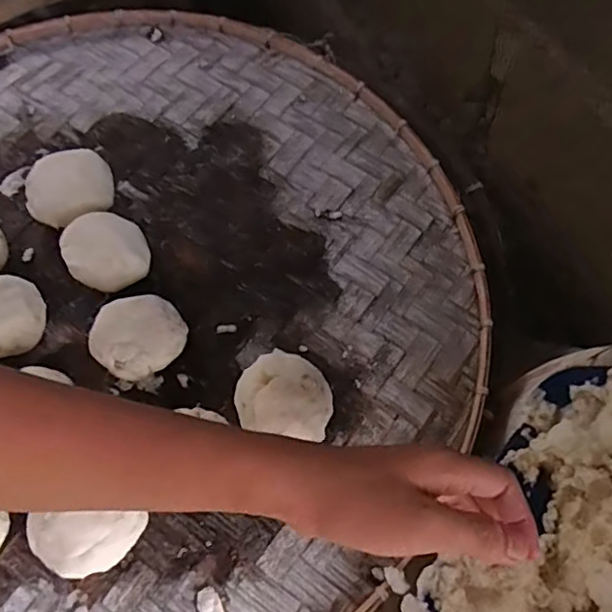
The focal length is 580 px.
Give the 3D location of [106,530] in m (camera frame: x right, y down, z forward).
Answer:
(-0.152, 0.172, 0.441)

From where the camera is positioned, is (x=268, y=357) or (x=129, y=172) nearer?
(x=268, y=357)

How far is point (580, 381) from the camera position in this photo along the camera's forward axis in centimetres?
49.8

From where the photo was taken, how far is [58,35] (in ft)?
2.222

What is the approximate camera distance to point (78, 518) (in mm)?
439

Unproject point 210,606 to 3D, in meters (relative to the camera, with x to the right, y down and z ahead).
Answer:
(-0.076, 0.239, 0.458)

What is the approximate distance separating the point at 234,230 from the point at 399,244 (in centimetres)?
16.9

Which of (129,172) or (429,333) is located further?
(129,172)

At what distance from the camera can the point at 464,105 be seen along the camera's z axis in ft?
2.073

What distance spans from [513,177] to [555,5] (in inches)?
7.27

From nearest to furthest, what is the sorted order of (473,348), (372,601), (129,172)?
(372,601)
(473,348)
(129,172)

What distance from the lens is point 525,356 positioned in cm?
62.4

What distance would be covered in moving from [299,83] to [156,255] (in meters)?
0.267

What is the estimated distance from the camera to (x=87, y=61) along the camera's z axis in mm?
663

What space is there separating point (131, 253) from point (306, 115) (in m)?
0.262

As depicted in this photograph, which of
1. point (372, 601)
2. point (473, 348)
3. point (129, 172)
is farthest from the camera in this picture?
point (129, 172)

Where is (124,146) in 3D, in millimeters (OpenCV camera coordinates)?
(-198, -174, 630)

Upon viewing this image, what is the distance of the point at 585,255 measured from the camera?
0.566m

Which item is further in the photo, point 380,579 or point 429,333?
point 429,333

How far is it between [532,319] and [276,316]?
27.9cm

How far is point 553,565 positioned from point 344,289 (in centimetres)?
29.3

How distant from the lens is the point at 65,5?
709mm

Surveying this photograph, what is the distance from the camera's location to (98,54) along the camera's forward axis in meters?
0.668
